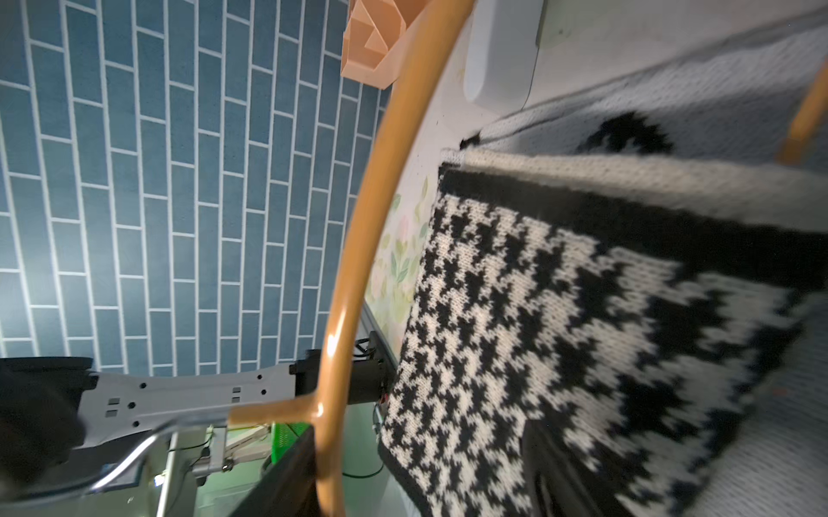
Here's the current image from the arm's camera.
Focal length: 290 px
<question>The scarf seen at (x=561, y=313) — how far ahead of the fingertips along the approach axis, in millimeters? Tell me briefly.</question>
<answer>63 mm along the approach axis.</answer>
<question>Where does the scarf seen at (x=561, y=313) sit, left or right, with respect to the gripper? Tell me briefly.</question>
<answer>That's right.</answer>
